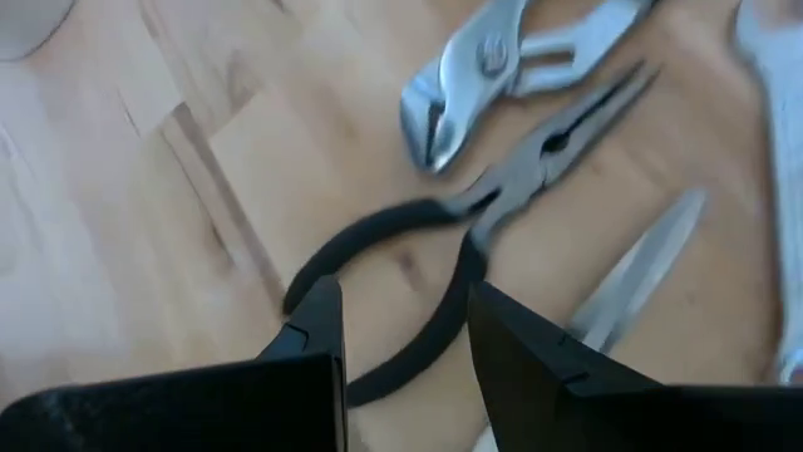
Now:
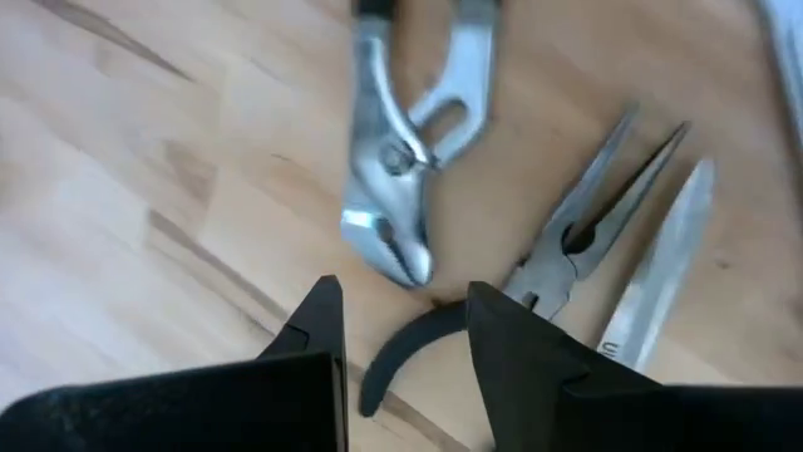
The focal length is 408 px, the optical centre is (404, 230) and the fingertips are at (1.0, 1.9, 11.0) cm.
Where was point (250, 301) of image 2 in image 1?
[224, 214]
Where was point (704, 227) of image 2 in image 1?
[682, 251]
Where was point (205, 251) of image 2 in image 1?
[210, 154]
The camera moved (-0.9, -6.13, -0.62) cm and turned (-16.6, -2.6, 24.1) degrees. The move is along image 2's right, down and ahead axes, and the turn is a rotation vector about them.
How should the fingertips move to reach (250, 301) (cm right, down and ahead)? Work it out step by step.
Same point in image 1: (224, 214)
Lens distortion: small
Without the rotation = (224, 214) rotated by (16.6, 2.6, -24.1) degrees = (225, 170)
Parallax in y = 170 - 301 = -131 px
Pixels from centre = 170 - 230 = -60 px
Depth = (focal length × move down - pixels from centre × move ahead) / parallax = (408 × (-6.13) - (-60) × (-0.62)) / (-131) = (-2501.04 - 37.2) / (-131) = -2538.24 / (-131) = 19.4 cm
Right of the camera = (x - centre x) × depth / focal length = (250 - 404) × 19.4 / 408 = -7.3 cm
Down from the camera = (y - centre y) × depth / focal length = (301 - 230) × 19.4 / 408 = 3.4 cm
Offset = (right, down, depth) - fingertips = (-7.3, 3.4, 19.4) - (1.0, 1.9, 11.0) = (-8.3, 1.5, 8.4) cm
If I closed now, would that point be between the fingertips? no
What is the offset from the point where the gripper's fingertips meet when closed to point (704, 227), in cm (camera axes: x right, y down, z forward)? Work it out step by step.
Same point in image 1: (682, 251)
Lens distortion: small
Without the rotation = (682, 251) rotated by (16.6, 2.6, -24.1) degrees = (688, -1)
Parallax in y = -1 - 227 = -228 px
Pixels from centre = -1 - 230 = -231 px
Depth = (focal length × move down - pixels from centre × move ahead) / parallax = (408 × (-6.13) - (-231) × (-0.62)) / (-228) = (-2501.04 - 143.22) / (-228) = -2644.26 / (-228) = 11.6 cm
Right of the camera = (x - centre x) × depth / focal length = (704 - 404) × 11.6 / 408 = 8.5 cm
Down from the camera = (y - centre y) × depth / focal length = (227 - 230) × 11.6 / 408 = -0.1 cm
Offset = (right, down, depth) - fingertips = (8.5, -0.1, 11.6) - (1.0, 1.9, 11.0) = (7.5, -2.0, 0.6) cm
If I closed now, would that point be between the fingertips? no
